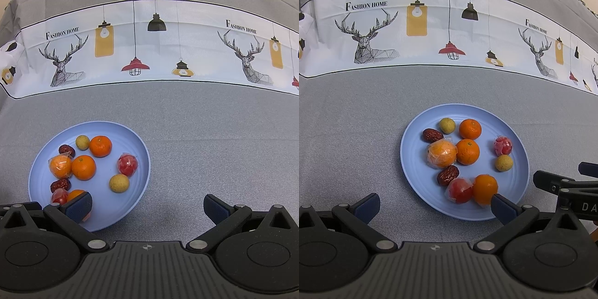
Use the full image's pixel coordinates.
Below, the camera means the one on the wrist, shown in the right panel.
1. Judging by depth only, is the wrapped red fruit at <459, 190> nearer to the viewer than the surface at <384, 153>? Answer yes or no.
Yes
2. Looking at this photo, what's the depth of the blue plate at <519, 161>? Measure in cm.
That's 26.9 cm.
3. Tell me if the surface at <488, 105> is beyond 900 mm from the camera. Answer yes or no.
No
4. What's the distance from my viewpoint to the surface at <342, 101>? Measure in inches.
It's about 11.3 in away.
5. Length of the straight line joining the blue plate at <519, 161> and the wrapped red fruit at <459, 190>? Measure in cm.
I'd say 12.6 cm.
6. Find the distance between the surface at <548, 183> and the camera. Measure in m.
The surface at <548, 183> sits about 0.154 m away.
